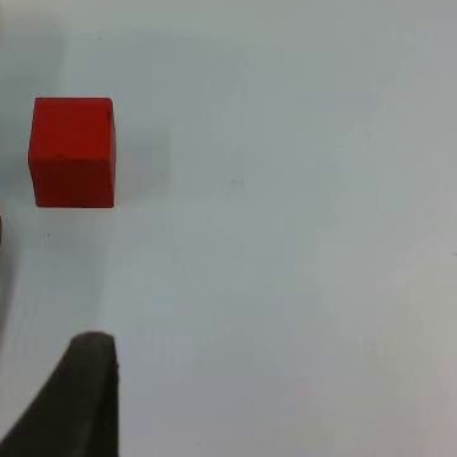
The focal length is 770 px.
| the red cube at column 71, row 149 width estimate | 4.9 centimeters |
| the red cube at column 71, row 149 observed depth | 44.8 centimeters |
